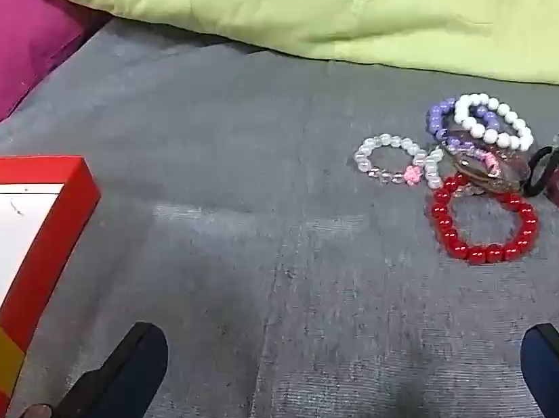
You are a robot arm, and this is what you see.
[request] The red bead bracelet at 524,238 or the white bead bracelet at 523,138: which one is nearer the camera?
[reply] red bead bracelet
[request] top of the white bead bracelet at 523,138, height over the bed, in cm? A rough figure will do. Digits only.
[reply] 2
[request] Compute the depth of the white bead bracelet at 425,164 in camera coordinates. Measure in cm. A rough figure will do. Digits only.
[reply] 26
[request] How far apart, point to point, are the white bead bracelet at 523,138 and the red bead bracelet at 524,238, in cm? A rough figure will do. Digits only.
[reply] 10
